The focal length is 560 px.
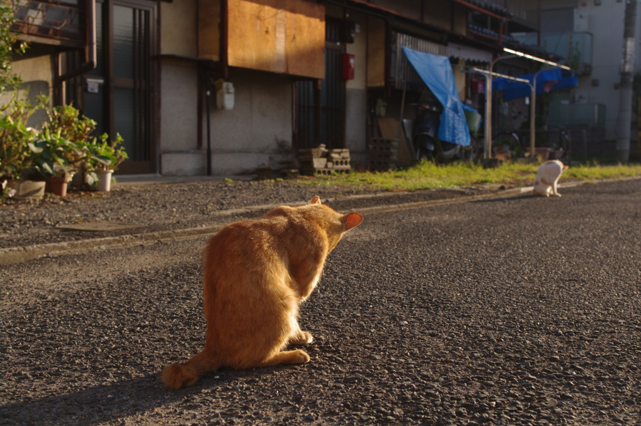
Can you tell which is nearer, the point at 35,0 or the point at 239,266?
the point at 239,266

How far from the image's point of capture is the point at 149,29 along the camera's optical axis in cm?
1212

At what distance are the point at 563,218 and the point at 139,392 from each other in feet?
24.1

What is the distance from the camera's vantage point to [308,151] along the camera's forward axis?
13188mm

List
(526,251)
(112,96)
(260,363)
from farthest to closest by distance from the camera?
(112,96) > (526,251) > (260,363)

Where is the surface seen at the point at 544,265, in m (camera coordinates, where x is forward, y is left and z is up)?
(5.25, -2.11, -0.49)

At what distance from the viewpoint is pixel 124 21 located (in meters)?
11.7

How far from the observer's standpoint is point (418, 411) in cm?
239

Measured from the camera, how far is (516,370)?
2.82 m

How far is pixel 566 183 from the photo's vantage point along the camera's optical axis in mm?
14578

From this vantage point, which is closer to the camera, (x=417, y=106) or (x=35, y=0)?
(x=35, y=0)

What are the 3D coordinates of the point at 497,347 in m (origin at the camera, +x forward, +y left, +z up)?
(3.15, -1.00, -0.76)

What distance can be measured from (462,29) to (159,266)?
19.4 m

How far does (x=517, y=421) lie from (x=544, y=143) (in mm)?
24466

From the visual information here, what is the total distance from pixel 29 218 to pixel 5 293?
9.98 feet

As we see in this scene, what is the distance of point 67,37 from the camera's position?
979 centimetres

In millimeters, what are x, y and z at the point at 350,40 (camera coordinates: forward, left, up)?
(17062, -908, 5264)

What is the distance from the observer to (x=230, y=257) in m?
2.65

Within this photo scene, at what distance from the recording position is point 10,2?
345 inches

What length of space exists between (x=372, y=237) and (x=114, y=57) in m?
7.76

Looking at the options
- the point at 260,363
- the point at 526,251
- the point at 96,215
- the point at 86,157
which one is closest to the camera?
the point at 260,363

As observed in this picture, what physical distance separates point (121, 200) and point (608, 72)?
1293 inches
